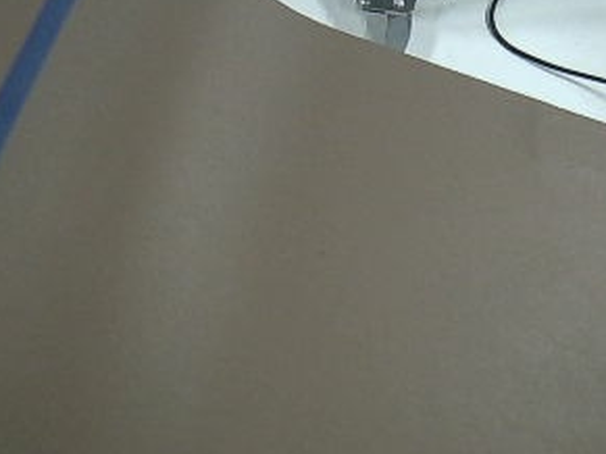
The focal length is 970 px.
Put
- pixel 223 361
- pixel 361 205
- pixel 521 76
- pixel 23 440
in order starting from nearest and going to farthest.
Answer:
pixel 23 440
pixel 223 361
pixel 361 205
pixel 521 76

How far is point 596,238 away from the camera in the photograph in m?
0.394

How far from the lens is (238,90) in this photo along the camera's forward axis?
395 mm

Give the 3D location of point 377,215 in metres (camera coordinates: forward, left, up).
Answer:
(0.376, -0.029, 0.004)

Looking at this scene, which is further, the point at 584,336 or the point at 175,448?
the point at 584,336

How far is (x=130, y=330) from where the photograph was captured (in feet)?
1.068

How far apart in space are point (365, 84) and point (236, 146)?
0.225 feet

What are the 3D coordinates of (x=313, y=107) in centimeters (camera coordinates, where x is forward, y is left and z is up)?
(39.9, -0.5, 4.8)

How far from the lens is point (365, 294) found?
1.160 feet

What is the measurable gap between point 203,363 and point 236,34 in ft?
0.499

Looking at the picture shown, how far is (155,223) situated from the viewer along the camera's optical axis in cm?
35.1

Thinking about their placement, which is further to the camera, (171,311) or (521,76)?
(521,76)

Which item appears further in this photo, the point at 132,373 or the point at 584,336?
the point at 584,336

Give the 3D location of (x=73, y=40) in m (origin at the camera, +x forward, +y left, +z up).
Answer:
(0.391, 0.086, 0.071)

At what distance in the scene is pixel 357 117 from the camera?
0.402m

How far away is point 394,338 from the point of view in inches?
13.59

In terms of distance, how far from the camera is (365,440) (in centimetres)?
32.0

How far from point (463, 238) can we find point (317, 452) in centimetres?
11.1

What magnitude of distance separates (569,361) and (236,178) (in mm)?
143

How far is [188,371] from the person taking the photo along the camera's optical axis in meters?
0.321

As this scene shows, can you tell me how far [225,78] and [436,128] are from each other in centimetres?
8.9

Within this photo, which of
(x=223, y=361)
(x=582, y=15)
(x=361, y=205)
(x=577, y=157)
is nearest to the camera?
(x=223, y=361)

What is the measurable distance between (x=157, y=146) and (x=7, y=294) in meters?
0.081
